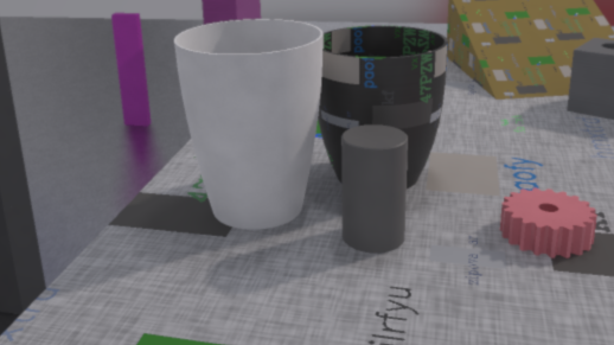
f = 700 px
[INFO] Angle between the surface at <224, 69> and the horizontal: 88°
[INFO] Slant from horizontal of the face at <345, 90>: 88°
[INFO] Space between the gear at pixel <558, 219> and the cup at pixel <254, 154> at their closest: 4.9 inches
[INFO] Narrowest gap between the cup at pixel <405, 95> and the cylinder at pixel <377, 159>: 1.0 inches
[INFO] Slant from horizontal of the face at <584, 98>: 90°
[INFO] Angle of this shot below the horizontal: 25°
